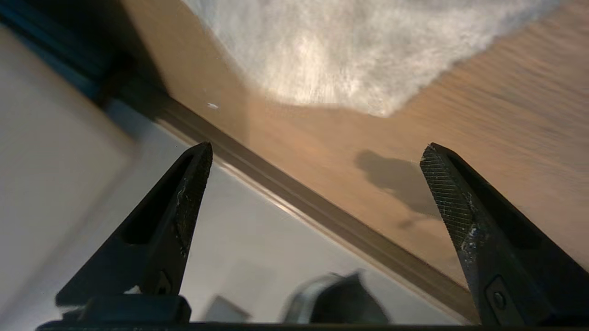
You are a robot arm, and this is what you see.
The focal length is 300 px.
In the depth comparison of the surface at (353, 265) and the surface at (313, 107), the closer one is the surface at (313, 107).
The estimated depth of the surface at (364, 108) from the camera is 299 millimeters.
In this image, the depth of the surface at (436, 41) is roughly 186 millimeters.
Relative to the camera, the surface at (435, 18) sits at a depth of 173 millimeters.
